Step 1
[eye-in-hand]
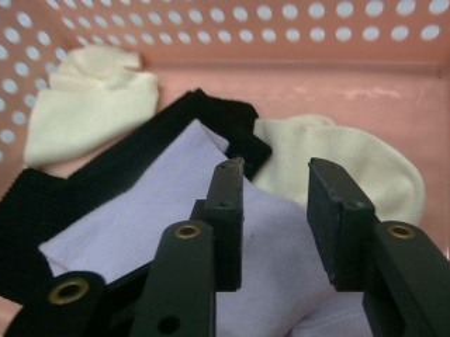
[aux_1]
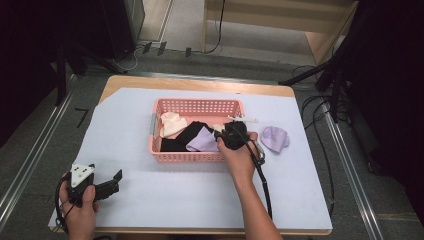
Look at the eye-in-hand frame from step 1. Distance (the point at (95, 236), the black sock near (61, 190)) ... 8.8 cm
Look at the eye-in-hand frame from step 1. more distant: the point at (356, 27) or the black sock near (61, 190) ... the black sock near (61, 190)
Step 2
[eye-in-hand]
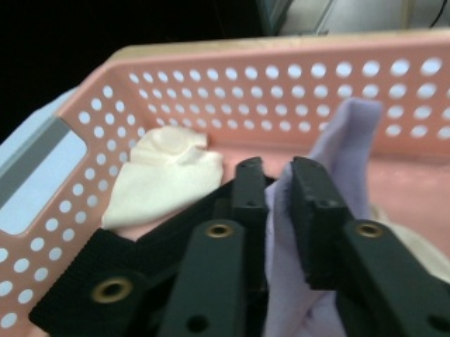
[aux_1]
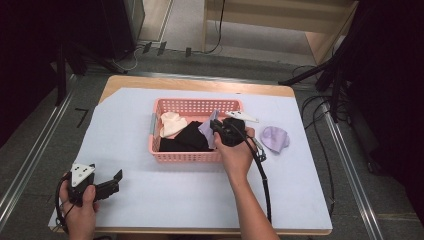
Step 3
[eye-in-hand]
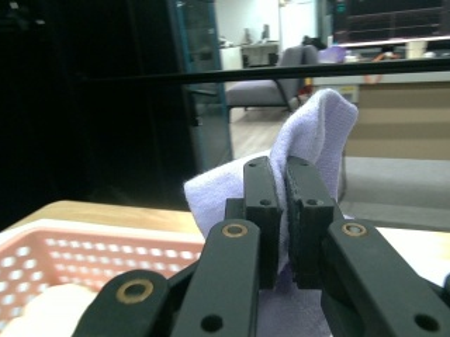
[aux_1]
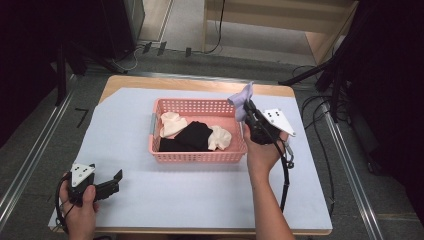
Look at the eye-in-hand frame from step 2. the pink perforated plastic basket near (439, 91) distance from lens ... 15.8 cm
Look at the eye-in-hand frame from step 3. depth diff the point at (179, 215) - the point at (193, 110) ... -97.9 cm
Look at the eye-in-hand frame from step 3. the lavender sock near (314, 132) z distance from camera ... 12.0 cm
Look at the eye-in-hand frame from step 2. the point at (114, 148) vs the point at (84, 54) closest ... the point at (114, 148)
